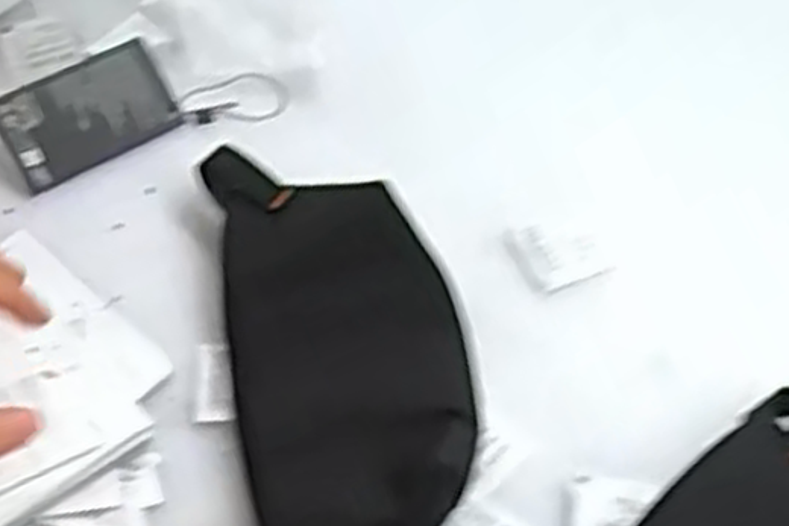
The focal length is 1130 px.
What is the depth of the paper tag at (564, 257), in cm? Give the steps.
Edges: (516, 266), (597, 235)
Physical size: about 4.2 cm
Size in the image = sqrt((597 - 516)^2 + (266 - 235)^2) = 87 px
Depth = focal length * physical size / size in the image = 1130 * 4.2 / 87 = 54.6 cm
